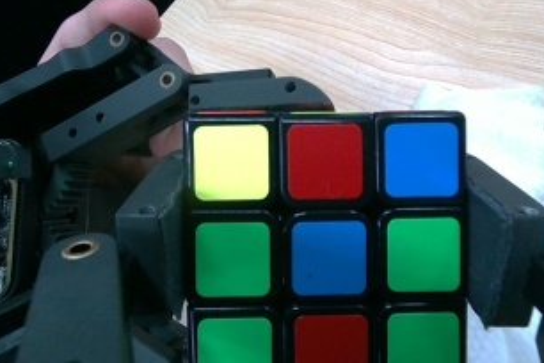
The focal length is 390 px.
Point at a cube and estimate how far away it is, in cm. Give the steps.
Location: (326, 230)
Endpoints: (292, 258), (367, 258)
Size in the image = 367 − 292 = 75 px
Physical size ≈ 1.5 cm
Depth = focal length × physical size / size in the image = 390 × 1.5 / 75 = 7.8 cm
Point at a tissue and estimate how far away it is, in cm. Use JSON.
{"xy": [504, 130], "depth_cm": 18.9}
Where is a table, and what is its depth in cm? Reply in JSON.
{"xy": [457, 16], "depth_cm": 23.6}
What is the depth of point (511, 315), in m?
0.07
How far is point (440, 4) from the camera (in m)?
0.25
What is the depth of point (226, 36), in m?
0.35
